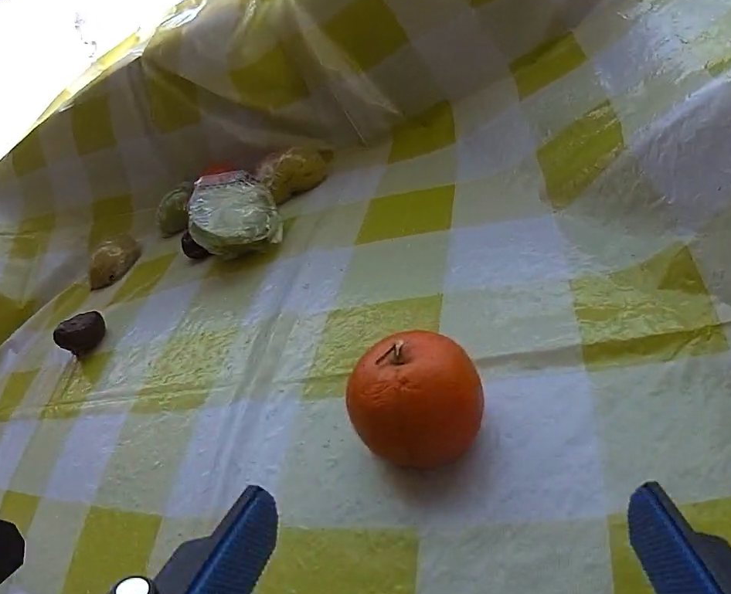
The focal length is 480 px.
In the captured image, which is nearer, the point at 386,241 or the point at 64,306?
the point at 386,241

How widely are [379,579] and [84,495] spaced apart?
0.559 feet

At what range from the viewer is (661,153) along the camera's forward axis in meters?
0.180

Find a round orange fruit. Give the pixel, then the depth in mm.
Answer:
[414, 398], 133 mm

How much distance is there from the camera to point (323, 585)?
130 millimetres

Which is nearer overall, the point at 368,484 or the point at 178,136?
the point at 368,484

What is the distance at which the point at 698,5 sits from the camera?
0.187 m

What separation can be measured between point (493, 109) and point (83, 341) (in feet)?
1.108

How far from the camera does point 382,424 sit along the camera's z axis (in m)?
0.136

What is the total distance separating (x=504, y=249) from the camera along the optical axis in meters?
0.230

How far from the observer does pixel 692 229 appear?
0.164 meters

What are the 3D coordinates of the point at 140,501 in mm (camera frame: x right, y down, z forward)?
(-106, 86, 184)

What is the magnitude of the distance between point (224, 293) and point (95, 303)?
177 millimetres

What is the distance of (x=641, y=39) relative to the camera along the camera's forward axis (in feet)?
0.735

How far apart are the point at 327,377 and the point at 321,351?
1.8 cm

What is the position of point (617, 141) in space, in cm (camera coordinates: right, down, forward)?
(12.2, -8.3, 20.9)

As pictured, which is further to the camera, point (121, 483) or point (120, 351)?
point (120, 351)

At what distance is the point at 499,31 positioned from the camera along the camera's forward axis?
0.323 meters
